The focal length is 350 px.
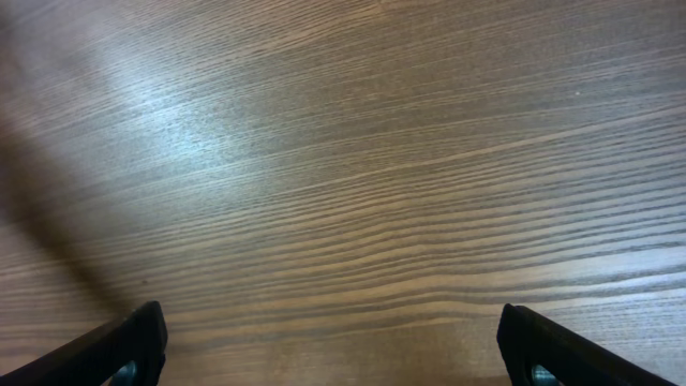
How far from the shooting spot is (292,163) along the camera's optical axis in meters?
0.314

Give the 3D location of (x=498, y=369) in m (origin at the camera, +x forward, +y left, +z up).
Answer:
(0.315, -0.146, -0.162)

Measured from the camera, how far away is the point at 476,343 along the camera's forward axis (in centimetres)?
31.4

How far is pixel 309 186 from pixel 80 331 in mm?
335

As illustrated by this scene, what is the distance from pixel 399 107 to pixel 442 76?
0.041m

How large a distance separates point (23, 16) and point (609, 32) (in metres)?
0.517

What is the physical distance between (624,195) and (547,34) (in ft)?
0.452

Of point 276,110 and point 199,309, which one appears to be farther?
point 199,309

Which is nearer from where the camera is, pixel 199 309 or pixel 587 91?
pixel 587 91

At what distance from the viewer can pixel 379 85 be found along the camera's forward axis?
11.31 inches

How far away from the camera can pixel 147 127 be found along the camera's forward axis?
1.099 feet

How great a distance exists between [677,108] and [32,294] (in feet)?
2.142

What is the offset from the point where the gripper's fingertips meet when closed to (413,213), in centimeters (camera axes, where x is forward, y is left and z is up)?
(20.8, -6.4, 1.6)

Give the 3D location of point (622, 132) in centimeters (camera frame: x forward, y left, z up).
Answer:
(26.0, -21.4, 4.5)

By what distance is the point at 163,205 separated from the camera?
1.143ft

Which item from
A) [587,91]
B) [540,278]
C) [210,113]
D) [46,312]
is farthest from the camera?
[46,312]

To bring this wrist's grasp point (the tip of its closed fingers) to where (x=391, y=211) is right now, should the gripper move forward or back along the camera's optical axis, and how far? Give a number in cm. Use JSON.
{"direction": "forward", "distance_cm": 21.1}

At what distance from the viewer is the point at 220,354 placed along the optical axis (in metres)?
0.371

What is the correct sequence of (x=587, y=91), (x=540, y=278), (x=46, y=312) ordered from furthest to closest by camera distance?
1. (x=46, y=312)
2. (x=540, y=278)
3. (x=587, y=91)

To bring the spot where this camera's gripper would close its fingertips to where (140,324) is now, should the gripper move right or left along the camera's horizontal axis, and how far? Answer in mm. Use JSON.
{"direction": "left", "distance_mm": 47}

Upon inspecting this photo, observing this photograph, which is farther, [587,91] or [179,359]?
[179,359]

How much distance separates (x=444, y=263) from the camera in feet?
1.002

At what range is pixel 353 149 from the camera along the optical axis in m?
0.302

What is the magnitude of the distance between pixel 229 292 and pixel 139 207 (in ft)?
0.416

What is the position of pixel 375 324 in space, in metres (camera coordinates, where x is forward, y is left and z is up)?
(0.329, -0.034, -0.125)

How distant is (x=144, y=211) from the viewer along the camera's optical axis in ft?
1.162

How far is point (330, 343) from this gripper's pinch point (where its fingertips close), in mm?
273
